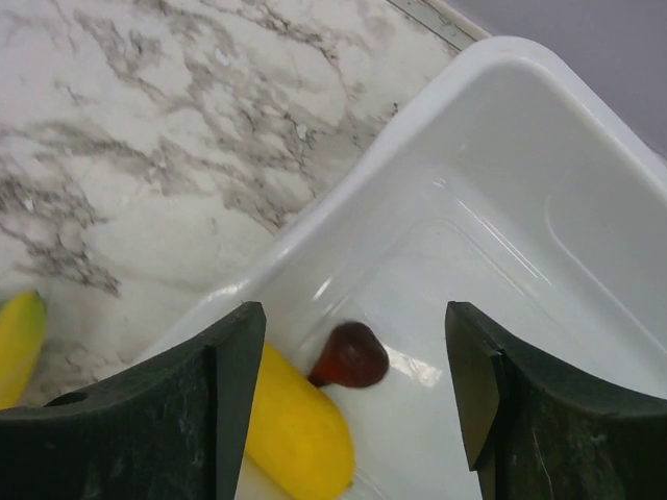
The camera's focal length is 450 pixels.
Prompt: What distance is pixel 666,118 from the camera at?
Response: About 343mm.

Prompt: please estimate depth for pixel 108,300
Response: About 341mm.

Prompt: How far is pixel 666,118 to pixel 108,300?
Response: About 457mm.

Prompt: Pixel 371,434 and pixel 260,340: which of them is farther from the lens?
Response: Pixel 371,434.

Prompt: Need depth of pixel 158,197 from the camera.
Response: About 353mm.

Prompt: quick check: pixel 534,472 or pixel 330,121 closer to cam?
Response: Pixel 534,472.

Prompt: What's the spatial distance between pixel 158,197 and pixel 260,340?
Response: About 245mm.

